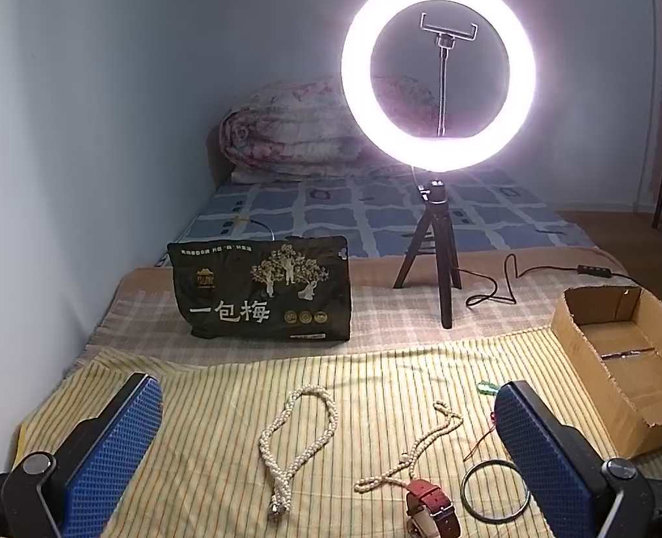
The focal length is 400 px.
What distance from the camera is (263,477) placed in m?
0.348

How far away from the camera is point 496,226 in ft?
2.964

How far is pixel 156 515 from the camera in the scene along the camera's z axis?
0.301 meters

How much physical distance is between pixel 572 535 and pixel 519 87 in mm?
526

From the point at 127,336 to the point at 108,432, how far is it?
21.21 inches

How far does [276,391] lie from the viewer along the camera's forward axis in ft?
1.487

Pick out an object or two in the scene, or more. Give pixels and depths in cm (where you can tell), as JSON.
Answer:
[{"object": "red-strapped watch", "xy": [431, 510], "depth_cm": 26.1}, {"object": "black snack bag", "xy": [261, 290], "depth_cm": 51.8}, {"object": "shorter bead strand", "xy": [411, 454]}, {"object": "dark bangle", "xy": [494, 490]}, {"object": "long white bead necklace", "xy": [297, 441]}, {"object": "lit ring light", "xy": [437, 74]}]

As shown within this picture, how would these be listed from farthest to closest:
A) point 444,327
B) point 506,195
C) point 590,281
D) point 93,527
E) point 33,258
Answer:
point 506,195 → point 590,281 → point 444,327 → point 33,258 → point 93,527

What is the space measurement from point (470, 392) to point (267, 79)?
1552mm

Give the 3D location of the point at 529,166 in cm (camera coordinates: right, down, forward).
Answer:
(98.8, -50.6, 179.0)

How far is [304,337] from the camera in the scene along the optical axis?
534mm

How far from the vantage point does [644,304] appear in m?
0.473

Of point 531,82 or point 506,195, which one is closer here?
point 531,82

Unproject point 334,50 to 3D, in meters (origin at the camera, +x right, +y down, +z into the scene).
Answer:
(0.018, -0.916, 1.524)

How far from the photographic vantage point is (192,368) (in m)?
0.480

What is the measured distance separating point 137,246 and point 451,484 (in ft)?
2.281

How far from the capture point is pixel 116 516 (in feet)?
0.958

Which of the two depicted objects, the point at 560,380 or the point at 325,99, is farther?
the point at 325,99
